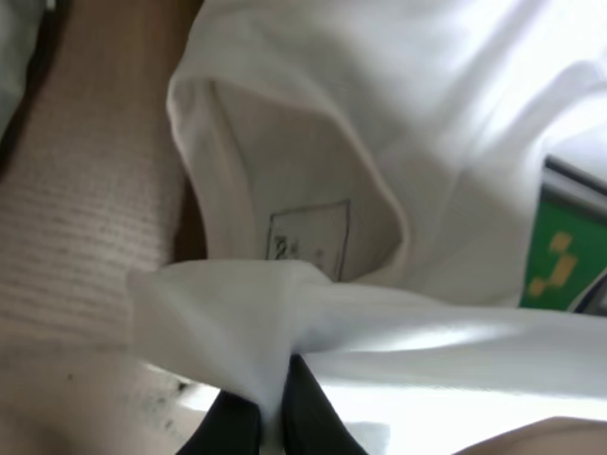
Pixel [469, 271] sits 8 inches from the camera.
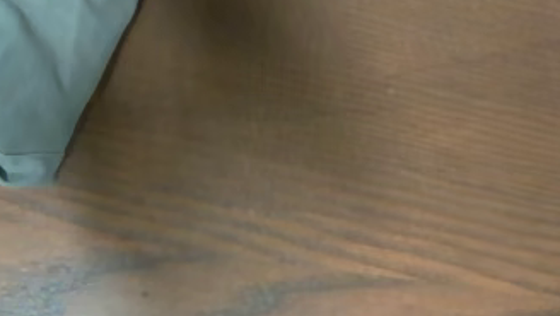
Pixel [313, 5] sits 12 inches from the camera.
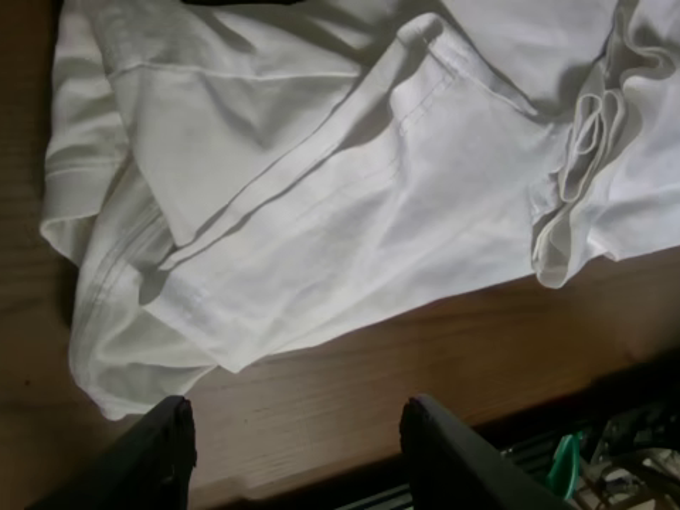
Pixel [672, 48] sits 11 inches from the camera.
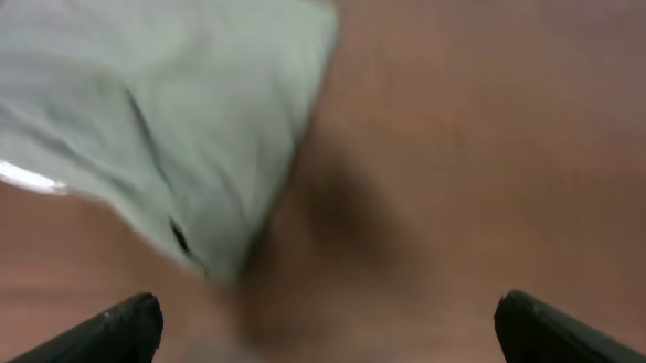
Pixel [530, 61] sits 16 inches from the camera.
